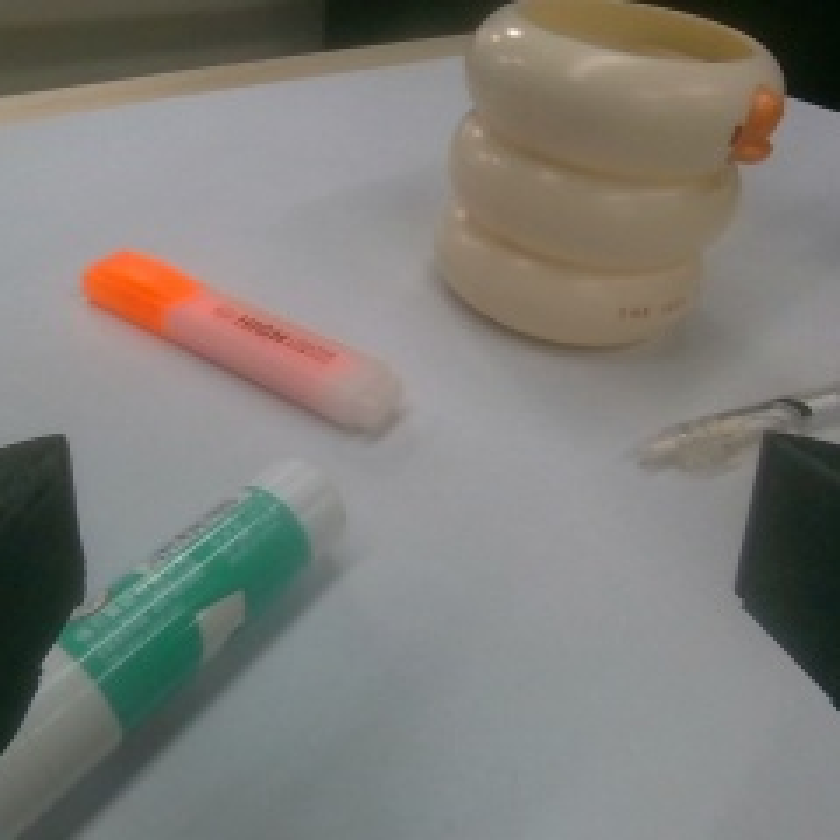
Edge to edge, the highlighter @ 323,376 spans 0.9 inches.
The distance from the camera to the highlighter @ 323,376 is 9.1 inches.
From the viewpoint of this photo, the green-and-white glue stick is 5.8 inches away.
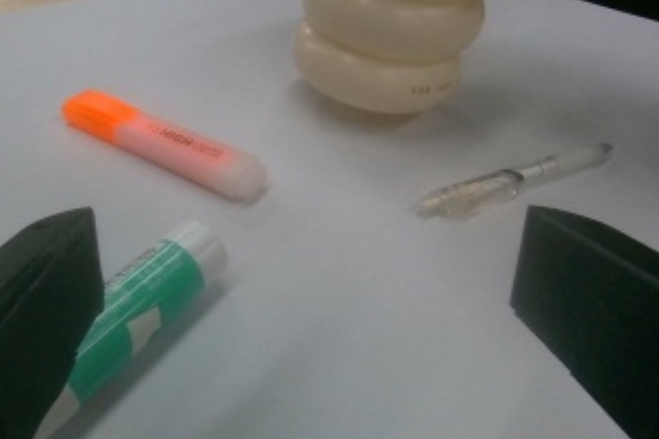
The distance from the camera to the green-and-white glue stick is 6.2 inches.
From the viewpoint of this photo, the highlighter @ 220,168 is 8.8 inches away.
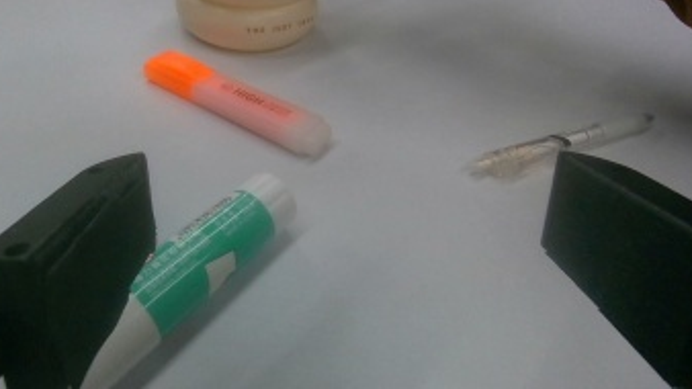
The distance from the camera to the pen @ 502,164 is 9.3 inches.
From the viewpoint of this photo, the orange highlighter is 9.1 inches away.
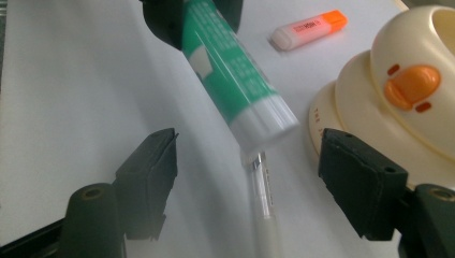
The distance from the camera to the white cap is 3.3 inches.
